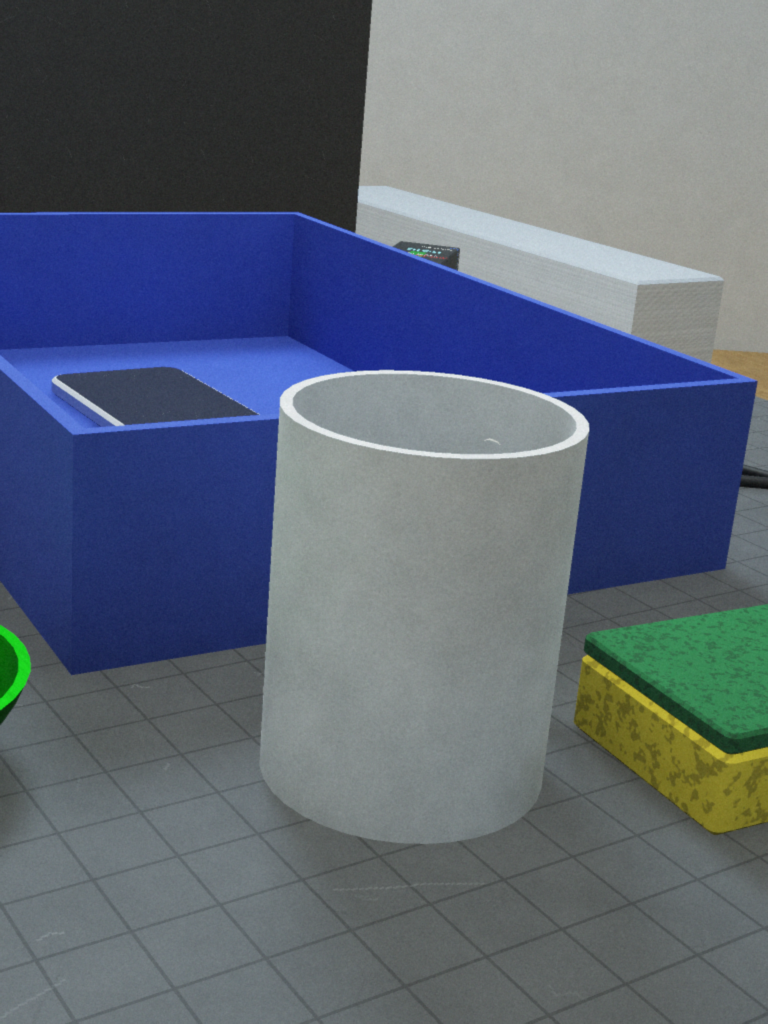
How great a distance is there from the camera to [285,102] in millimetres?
1095

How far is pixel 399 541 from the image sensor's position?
0.33m

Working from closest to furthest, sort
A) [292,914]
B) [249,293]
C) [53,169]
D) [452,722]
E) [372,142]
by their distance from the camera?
1. [292,914]
2. [452,722]
3. [249,293]
4. [53,169]
5. [372,142]

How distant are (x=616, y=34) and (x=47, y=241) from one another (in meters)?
3.39

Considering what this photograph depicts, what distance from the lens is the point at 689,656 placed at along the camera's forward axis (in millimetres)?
403

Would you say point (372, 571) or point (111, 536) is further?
point (111, 536)

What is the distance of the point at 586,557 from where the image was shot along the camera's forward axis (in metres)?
0.52

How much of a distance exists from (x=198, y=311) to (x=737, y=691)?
1.660 ft

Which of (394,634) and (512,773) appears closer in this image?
(394,634)

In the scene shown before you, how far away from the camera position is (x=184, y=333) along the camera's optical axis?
82.0cm

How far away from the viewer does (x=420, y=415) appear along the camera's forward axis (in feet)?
1.30

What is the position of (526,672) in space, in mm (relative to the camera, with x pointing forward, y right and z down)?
(354, 35, 40)

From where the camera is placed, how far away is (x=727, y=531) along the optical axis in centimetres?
54.9

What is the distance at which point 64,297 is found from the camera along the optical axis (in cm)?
77.7

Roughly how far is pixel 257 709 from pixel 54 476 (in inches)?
3.57

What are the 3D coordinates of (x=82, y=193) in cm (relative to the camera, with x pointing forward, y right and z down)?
(103.0, -21.6, -22.8)

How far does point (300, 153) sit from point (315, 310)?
34.0 centimetres
